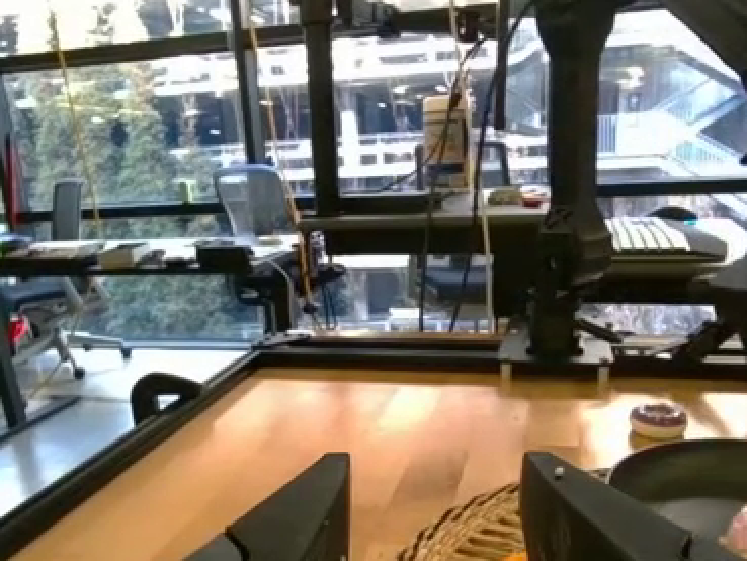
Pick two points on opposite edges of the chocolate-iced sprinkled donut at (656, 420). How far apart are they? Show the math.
Physical size ≈ 4.8 cm
Edges: (630, 421), (687, 421)
Apparent size = 687 − 630 = 57 px
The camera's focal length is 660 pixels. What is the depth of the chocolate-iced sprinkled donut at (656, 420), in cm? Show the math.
Distance from the camera = focal length × physical size ÷ apparent size = 660 × 4.8 ÷ 57 = 55.6 cm
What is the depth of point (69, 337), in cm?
411.0
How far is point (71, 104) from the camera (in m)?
3.586
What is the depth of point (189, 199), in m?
3.569
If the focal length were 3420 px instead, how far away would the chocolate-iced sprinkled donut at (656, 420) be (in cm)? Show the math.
Distance from the camera = focal length × physical size ÷ apparent size = 3420 × 4.8 ÷ 57 = 288.0 cm
